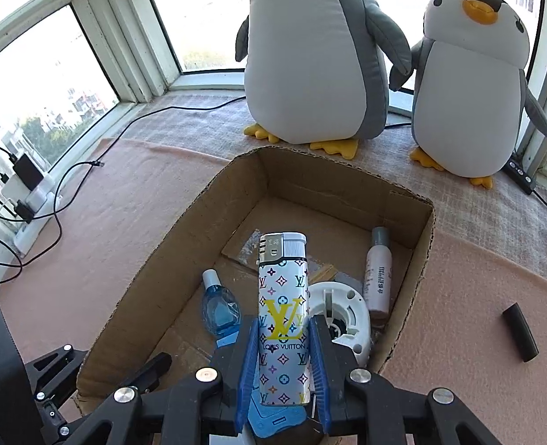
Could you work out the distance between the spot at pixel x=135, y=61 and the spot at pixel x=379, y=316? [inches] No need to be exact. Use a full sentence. A string stretched from the spot at pixel x=135, y=61 to the spot at pixel x=379, y=316 would measure 25 in.
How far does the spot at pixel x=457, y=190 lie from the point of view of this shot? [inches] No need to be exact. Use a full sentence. The camera sees the spot at pixel x=457, y=190 at a depth of 10 in.
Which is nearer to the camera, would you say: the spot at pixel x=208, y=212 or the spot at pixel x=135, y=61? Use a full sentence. Looking at the spot at pixel x=208, y=212 and the spot at pixel x=135, y=61, what sits nearer the lens is the spot at pixel x=208, y=212.
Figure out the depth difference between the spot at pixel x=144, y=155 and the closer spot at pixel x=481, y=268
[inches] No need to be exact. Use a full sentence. The depth of the spot at pixel x=144, y=155 minus the depth of the spot at pixel x=481, y=268 comes out to 8 in.
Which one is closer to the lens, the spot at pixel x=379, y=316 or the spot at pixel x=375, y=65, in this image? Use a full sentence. Comparing how far the spot at pixel x=379, y=316 and the spot at pixel x=375, y=65 are from the camera, the nearer is the spot at pixel x=379, y=316.
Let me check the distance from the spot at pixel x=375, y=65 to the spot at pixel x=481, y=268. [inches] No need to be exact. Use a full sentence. Measured in 3D, the distance from the spot at pixel x=375, y=65 to the spot at pixel x=481, y=268 is 9 in.
